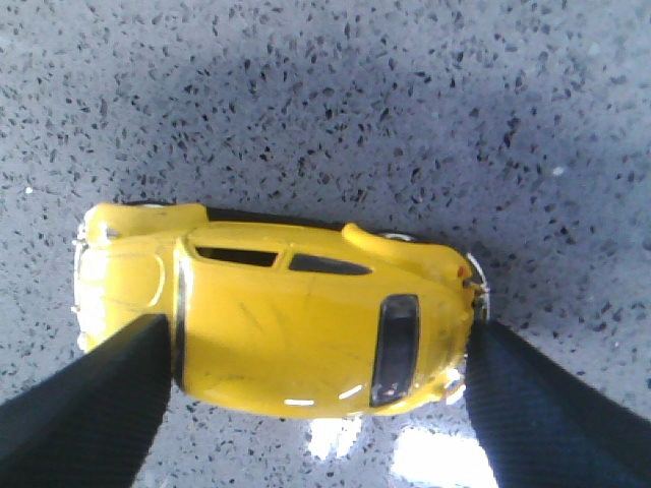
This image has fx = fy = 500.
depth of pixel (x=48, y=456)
6.6 cm.
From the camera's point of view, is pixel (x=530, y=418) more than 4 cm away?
Yes.
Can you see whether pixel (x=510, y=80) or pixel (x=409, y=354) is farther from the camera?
Pixel (x=510, y=80).
